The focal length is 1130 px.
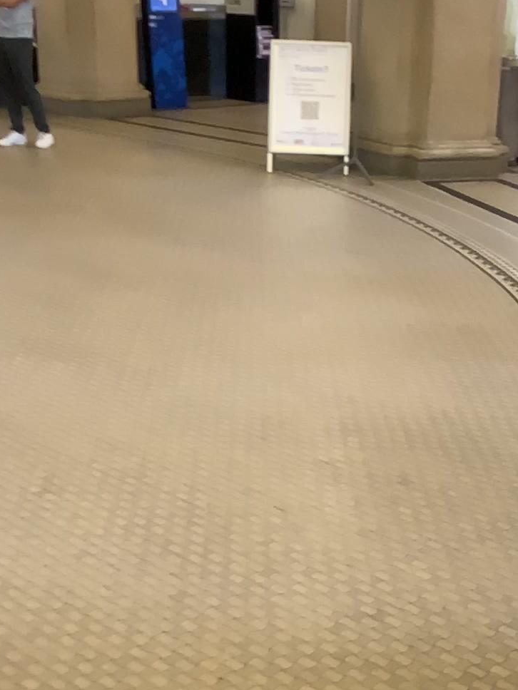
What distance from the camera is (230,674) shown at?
2553mm

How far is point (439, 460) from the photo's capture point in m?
3.67

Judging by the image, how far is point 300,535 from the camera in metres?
3.19

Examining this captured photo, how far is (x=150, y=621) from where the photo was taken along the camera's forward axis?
277 cm

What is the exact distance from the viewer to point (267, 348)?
4753mm

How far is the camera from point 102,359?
4624 mm

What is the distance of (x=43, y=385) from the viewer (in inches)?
171

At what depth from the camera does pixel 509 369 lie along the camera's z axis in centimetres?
449

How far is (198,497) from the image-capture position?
135 inches
